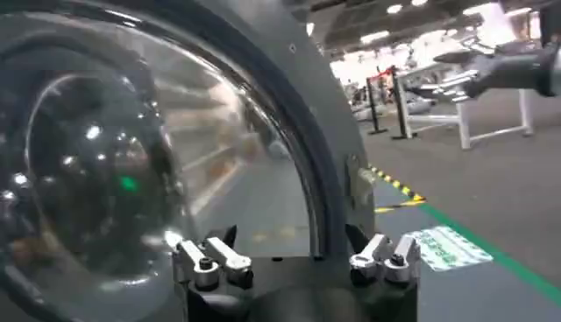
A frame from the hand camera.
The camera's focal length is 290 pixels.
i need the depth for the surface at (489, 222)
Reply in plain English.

The camera sees the surface at (489, 222) at a depth of 117.8cm.

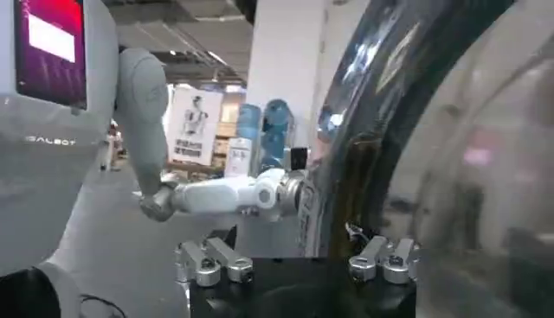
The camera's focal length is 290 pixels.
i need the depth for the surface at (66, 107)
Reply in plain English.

The camera sees the surface at (66, 107) at a depth of 32.7cm.

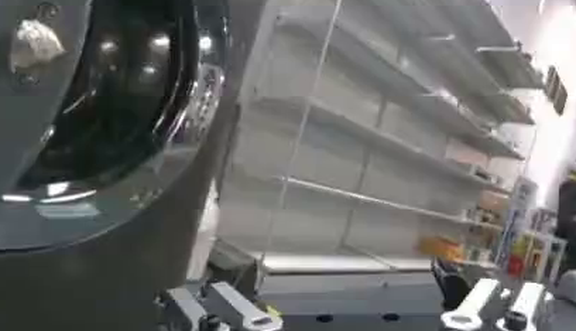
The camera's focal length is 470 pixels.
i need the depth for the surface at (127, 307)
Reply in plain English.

The camera sees the surface at (127, 307) at a depth of 83.0cm.

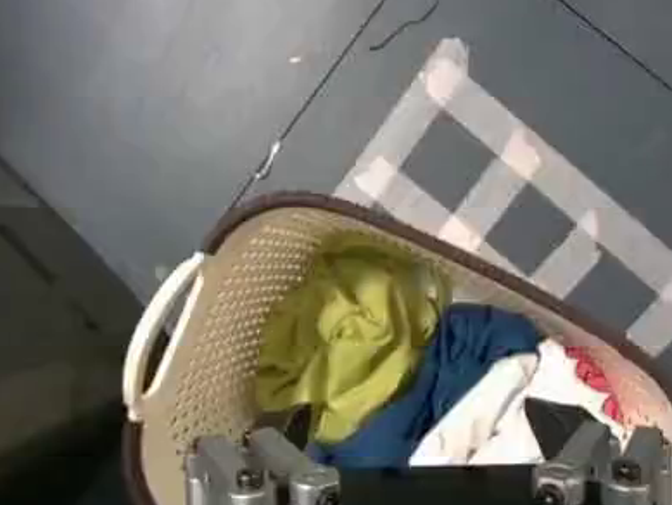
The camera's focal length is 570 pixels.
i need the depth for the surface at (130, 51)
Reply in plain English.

The camera sees the surface at (130, 51) at a depth of 68.9cm.

